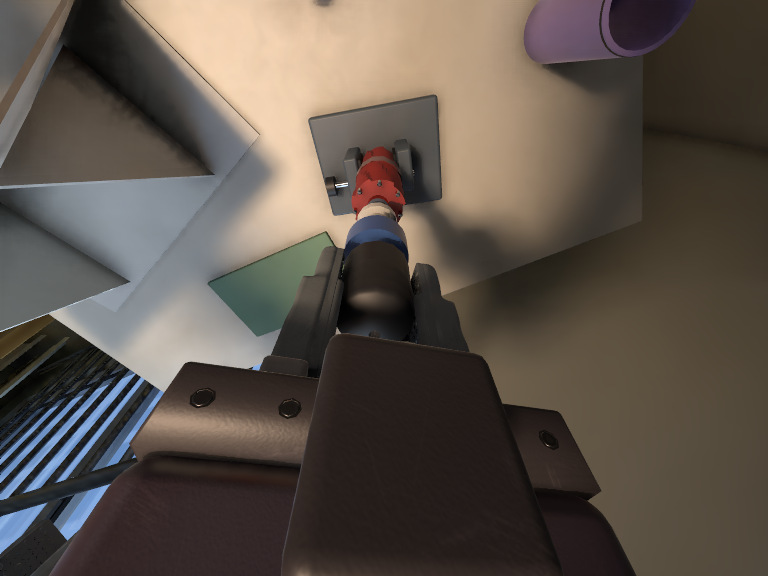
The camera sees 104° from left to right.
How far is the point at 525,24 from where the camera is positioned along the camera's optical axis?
0.309 meters

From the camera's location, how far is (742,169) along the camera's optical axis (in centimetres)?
51.5

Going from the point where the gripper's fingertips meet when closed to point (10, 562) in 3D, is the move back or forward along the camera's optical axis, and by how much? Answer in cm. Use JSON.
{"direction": "forward", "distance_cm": 2.5}

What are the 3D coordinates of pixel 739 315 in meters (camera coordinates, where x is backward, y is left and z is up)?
(-0.350, -0.414, -0.032)

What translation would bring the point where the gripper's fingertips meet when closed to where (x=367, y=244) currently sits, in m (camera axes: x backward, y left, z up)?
(0.007, 0.004, 0.017)

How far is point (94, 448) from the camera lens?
2.814ft

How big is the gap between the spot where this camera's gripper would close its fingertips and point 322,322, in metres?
0.061

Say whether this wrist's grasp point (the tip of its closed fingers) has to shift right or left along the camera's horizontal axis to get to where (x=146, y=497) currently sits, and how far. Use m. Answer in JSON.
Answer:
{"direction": "left", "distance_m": 0.033}

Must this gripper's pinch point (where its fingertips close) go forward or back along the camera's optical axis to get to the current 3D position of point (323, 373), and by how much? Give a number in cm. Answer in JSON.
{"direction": "back", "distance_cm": 10.9}

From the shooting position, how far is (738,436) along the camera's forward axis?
0.276m

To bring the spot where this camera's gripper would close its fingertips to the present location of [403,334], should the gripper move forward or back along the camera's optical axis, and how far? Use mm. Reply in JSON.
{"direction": "back", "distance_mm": 26}

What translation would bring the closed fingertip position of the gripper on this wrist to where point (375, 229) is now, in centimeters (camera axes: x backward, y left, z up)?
(-0.5, 0.0, 2.6)

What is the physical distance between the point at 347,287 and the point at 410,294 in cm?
2.7

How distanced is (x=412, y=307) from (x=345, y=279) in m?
0.032

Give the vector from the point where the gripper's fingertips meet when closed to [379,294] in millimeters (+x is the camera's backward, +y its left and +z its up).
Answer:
(38, -3, -8)

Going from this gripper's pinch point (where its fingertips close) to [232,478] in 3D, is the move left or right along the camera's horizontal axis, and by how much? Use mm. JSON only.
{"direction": "left", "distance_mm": 22}

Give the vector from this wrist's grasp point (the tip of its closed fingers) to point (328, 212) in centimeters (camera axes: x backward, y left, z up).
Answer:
(-26.5, 7.4, 10.1)

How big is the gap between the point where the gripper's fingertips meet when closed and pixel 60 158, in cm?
29.0

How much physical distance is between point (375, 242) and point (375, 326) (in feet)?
0.155

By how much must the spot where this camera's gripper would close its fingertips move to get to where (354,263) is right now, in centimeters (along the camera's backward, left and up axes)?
(1.7, 1.0, 0.6)
